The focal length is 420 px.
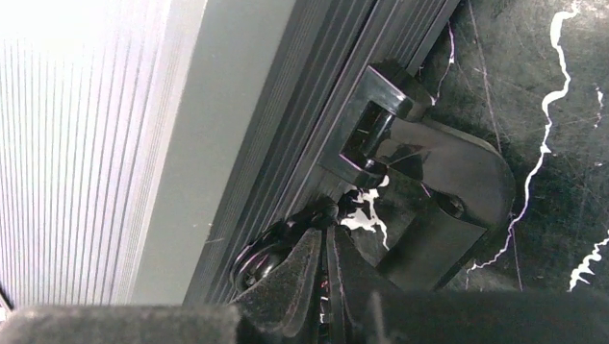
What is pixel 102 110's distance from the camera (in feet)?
0.36

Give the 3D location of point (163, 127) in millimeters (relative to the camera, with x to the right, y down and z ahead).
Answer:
(-32, -10, 96)

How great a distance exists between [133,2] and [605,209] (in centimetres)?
14.7

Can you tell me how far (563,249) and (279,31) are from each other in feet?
0.41

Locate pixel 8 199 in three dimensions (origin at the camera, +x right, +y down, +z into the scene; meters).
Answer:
(-0.131, 0.012, 0.191)

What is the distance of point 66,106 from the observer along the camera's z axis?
0.12 metres

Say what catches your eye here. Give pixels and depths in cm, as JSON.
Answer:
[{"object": "black latch", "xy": [381, 118], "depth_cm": 12.0}, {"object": "handle mount", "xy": [448, 191], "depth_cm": 13.1}]

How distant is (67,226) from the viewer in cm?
15.1

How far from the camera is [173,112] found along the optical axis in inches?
3.64

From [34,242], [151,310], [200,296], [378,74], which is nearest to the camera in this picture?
[151,310]

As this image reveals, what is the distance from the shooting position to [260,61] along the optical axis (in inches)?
3.33

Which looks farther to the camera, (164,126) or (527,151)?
(527,151)

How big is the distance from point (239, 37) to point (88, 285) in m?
0.12

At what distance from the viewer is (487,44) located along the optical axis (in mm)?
139

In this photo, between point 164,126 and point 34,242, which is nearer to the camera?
point 164,126

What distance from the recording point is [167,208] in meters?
0.11

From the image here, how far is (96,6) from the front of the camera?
3.93 inches

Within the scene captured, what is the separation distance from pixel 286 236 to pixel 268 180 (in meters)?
0.04
